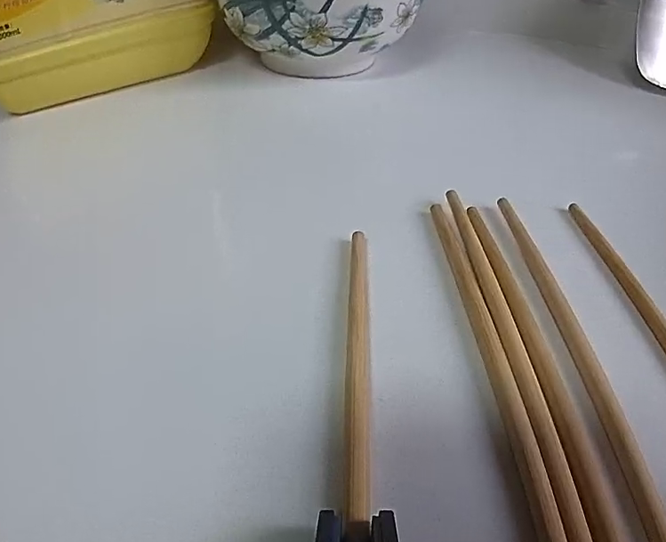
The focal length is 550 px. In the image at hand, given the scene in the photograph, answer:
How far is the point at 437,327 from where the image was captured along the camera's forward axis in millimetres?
168

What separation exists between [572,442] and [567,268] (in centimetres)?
7.8

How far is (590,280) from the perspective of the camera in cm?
18.9

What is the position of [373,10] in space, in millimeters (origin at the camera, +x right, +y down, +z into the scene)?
(19, -131, 250)

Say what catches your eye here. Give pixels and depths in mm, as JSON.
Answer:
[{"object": "white counter", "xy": [70, 348], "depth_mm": 159}]

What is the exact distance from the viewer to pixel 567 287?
0.606 feet

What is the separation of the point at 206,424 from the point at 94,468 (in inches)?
1.34

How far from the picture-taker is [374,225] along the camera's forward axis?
0.202 meters

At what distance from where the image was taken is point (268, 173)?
0.226m

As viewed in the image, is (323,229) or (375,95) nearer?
(323,229)

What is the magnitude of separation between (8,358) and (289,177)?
0.128 metres

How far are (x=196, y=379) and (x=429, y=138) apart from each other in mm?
161

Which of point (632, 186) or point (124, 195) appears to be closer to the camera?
point (124, 195)

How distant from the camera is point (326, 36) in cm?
25.8

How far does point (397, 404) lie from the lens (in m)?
0.148

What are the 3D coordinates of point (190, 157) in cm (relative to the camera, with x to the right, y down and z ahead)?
(-6.3, -5.2, 23.5)

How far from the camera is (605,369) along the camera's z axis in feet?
0.523

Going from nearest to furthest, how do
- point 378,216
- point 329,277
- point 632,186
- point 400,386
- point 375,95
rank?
point 400,386 < point 329,277 < point 378,216 < point 632,186 < point 375,95
